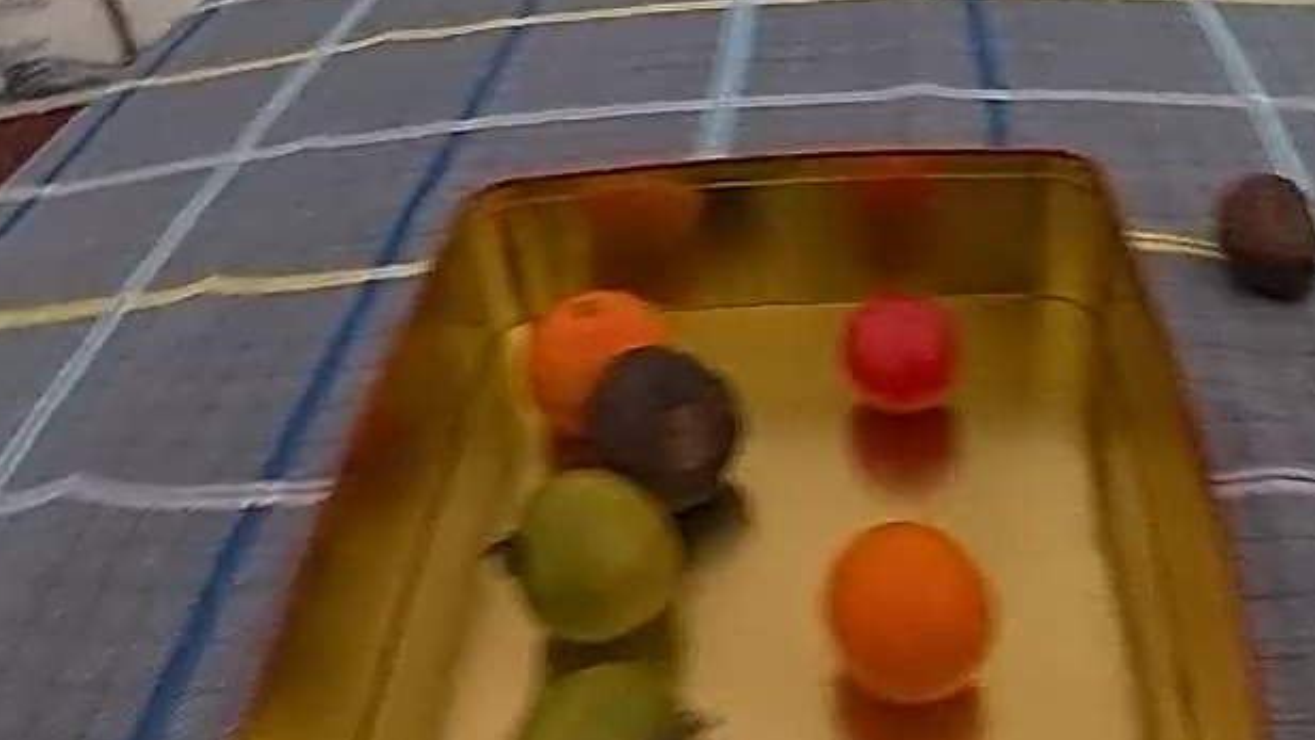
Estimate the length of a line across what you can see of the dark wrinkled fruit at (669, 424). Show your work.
Actual size: about 3.6 cm
Edge pixels: (599, 379), (730, 463)
Apparent size = sqrt((730 - 599)^2 + (463 - 379)^2) = 156 px
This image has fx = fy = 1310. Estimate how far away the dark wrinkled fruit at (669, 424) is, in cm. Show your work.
Depth = focal length * actual size / apparent size = 1310 * 3.6 / 156 = 30.2 cm
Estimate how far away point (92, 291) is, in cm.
47.3
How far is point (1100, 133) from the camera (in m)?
0.403
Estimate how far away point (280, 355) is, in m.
0.408
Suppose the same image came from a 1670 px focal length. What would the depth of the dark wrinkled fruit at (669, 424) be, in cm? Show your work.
Depth = focal length * actual size / apparent size = 1670 * 3.6 / 156 = 38.5 cm
